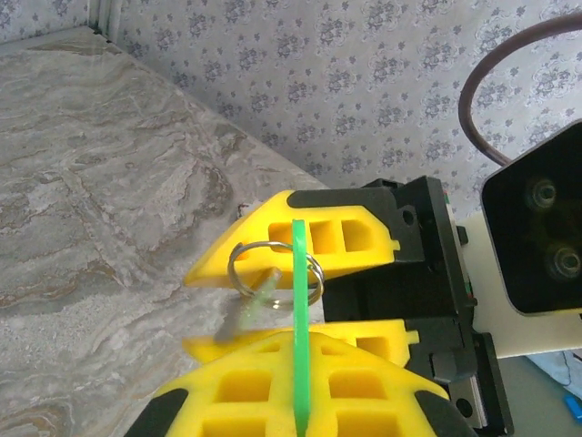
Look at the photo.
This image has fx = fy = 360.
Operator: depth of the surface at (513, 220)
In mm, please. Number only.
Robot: 100
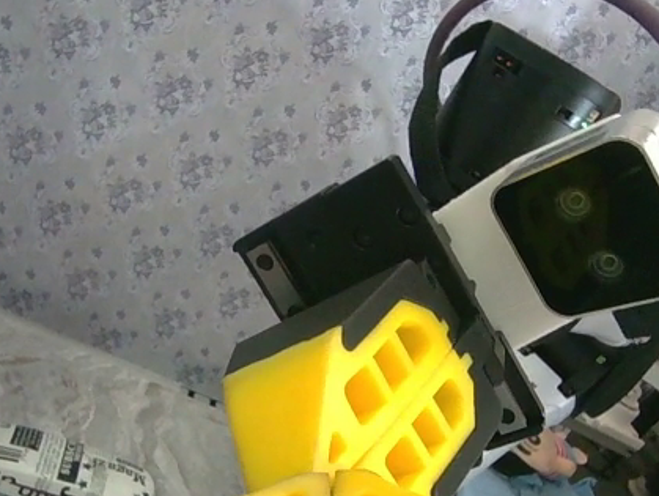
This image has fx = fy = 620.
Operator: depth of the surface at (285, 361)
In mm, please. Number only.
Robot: 135
